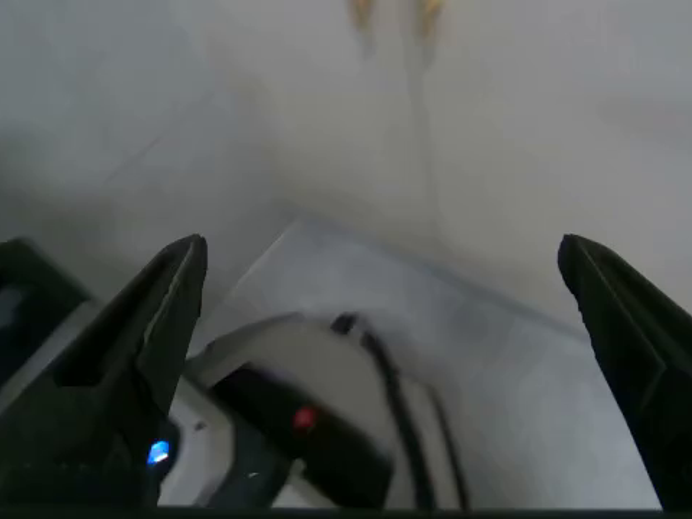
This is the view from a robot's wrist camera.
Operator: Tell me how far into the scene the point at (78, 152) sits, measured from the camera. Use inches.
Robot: The point at (78, 152) has a depth from the camera of 28.6 inches.
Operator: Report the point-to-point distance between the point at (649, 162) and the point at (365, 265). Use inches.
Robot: The distance separating the point at (649, 162) and the point at (365, 265) is roughly 24.1 inches.
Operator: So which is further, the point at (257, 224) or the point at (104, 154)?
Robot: Of the point at (257, 224) and the point at (104, 154), the one sitting further away is the point at (257, 224).
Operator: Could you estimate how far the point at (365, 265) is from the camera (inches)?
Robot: In camera coordinates, the point at (365, 265) has a depth of 39.4 inches.
